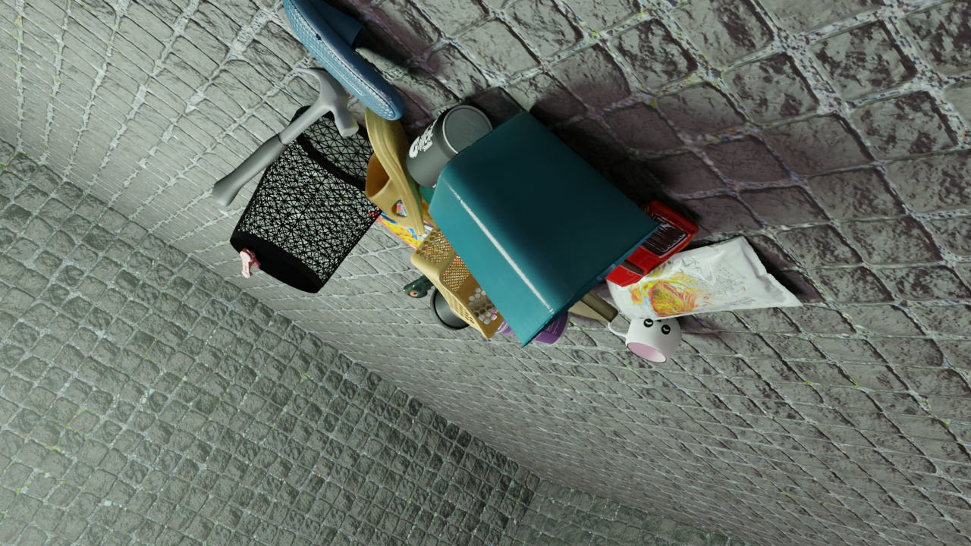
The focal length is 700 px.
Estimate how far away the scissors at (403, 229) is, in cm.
123.9
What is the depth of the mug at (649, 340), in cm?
119.7
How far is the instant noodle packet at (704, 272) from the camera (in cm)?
101.8
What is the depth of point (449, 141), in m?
0.916
